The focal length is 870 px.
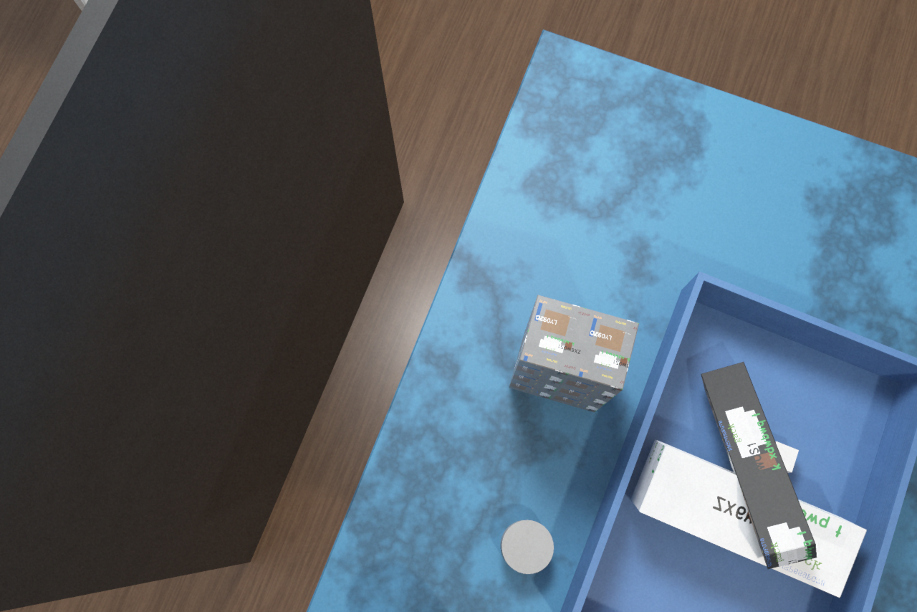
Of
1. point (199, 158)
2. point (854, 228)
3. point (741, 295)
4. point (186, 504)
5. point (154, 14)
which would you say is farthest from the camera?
point (186, 504)

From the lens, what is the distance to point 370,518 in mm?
913

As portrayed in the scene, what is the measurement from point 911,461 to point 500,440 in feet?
1.343

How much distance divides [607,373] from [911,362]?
340 millimetres

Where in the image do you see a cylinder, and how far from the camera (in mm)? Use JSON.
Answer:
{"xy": [526, 547], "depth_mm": 877}

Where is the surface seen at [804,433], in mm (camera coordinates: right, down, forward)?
(373, 137, 932)

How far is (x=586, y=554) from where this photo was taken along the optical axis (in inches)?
34.45

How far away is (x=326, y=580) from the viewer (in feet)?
2.945

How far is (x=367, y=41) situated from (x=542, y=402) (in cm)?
59.2

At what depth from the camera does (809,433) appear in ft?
3.056

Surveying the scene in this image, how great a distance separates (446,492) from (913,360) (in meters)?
0.496

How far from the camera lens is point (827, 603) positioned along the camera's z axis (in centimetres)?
89.0

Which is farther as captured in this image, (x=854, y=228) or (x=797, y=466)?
(x=854, y=228)

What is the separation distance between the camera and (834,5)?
2012 millimetres

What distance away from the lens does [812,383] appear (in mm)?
944

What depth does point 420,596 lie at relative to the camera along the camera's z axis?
0.894 metres

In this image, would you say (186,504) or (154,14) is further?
(186,504)

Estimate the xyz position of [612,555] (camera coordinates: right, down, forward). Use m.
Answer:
(0.160, 0.259, 0.901)
